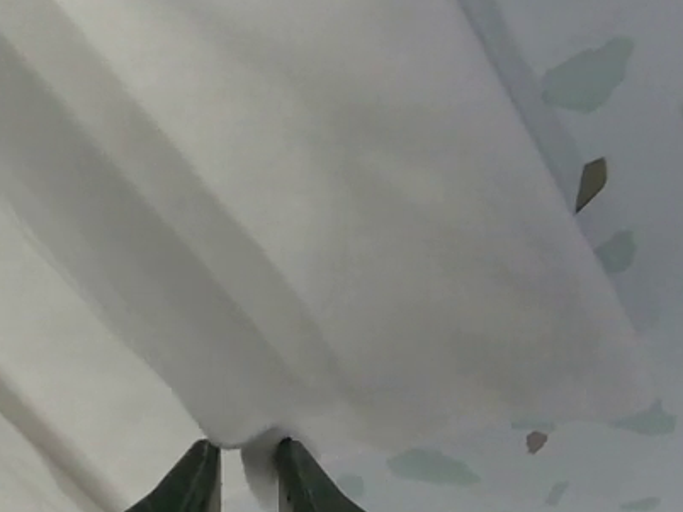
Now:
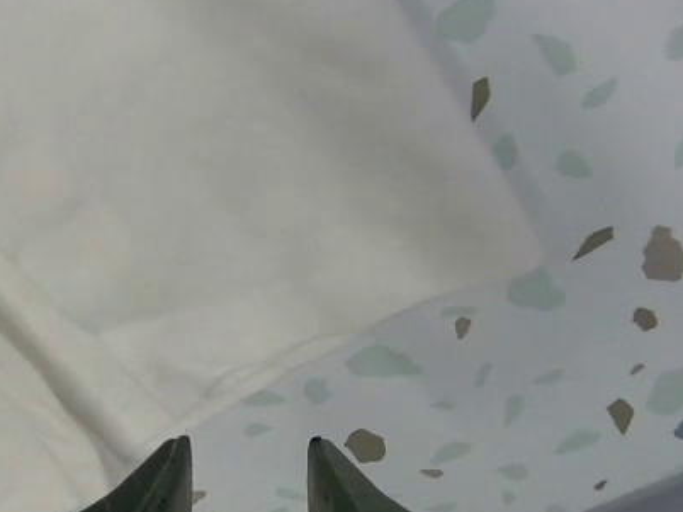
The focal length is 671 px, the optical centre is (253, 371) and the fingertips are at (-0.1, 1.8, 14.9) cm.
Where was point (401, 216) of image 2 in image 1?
[468, 316]
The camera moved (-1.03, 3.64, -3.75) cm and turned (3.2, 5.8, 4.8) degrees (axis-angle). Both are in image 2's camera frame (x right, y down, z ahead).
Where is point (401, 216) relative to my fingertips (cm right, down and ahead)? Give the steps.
In image 1: (468, 316)
Lens distortion: small
With the camera's turn undone = (468, 316) rotated by (-3.2, -5.8, -4.8) degrees = (391, 340)
Disparity in y = 340 - 216 = 124 px
Pixels from centre = 340 - 371 = -31 px
Depth = (focal length * move down - pixels from centre * move ahead) / disparity = (671 * 3.64 - (-31) * (-3.75)) / 124 = (2442.44 - 116.25) / 124 = 2326.19 / 124 = 18.8 cm
Right of the camera = (x - centre x) * depth / focal length = (401 - 253) * 18.8 / 671 = 4.1 cm
Down from the camera = (y - centre y) * depth / focal length = (216 - 371) * 18.8 / 671 = -4.3 cm
Offset = (right, down, depth) - fingertips = (4.1, -4.3, 18.8) - (-0.1, 1.8, 14.9) = (4.2, -6.1, 3.9) cm
Would the fingertips close on that exact spot? no
